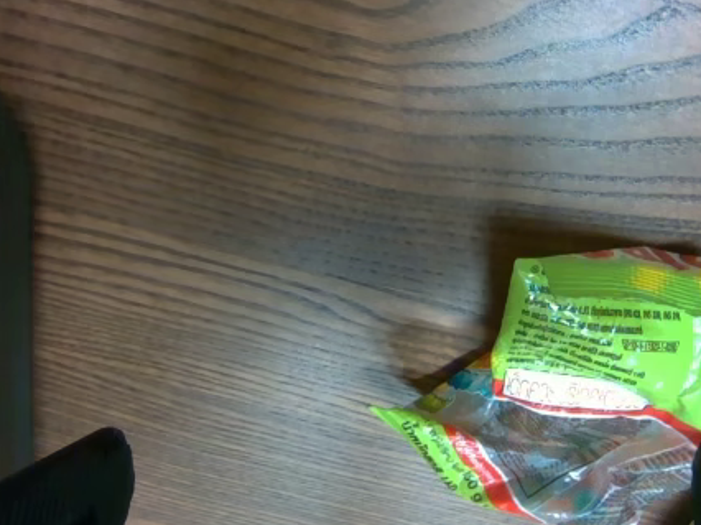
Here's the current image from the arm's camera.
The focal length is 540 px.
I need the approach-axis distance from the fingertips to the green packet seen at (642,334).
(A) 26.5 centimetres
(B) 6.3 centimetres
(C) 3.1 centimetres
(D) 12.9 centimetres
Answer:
(B)
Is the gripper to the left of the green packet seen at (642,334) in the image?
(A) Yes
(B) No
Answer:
(A)
